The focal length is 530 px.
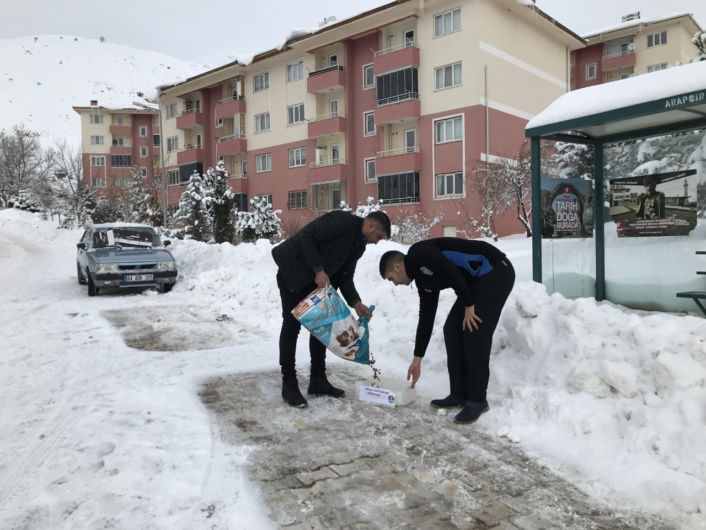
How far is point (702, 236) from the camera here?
6.03 meters

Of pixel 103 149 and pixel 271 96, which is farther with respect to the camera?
pixel 103 149

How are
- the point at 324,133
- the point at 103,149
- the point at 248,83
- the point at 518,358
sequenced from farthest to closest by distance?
the point at 103,149, the point at 248,83, the point at 324,133, the point at 518,358

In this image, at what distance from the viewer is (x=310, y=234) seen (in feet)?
14.4

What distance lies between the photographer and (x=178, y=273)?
14.0 meters

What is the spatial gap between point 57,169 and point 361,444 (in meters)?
52.5

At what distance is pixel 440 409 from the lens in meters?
4.43

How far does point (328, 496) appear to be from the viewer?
307 centimetres

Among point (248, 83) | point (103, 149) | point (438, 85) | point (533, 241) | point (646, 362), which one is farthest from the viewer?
point (103, 149)

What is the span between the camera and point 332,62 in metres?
32.4

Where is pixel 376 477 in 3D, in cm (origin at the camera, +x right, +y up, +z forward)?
(15, -132, 330)

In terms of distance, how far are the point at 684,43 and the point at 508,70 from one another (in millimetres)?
15228

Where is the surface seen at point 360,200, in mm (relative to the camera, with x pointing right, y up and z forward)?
(439, 3791, 31438)

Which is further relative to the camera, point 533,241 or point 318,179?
point 318,179

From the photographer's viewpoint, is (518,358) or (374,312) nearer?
(518,358)

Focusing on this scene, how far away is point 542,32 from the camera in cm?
3000

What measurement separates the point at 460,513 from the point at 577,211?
4940mm

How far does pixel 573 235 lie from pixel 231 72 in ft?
116

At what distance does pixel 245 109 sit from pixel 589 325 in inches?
1444

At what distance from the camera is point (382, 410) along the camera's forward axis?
4.52 meters

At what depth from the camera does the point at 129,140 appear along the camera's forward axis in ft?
205

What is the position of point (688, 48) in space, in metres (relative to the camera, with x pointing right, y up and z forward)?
(22.04, 14.22, 35.00)

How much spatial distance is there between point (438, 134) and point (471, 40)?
457 centimetres
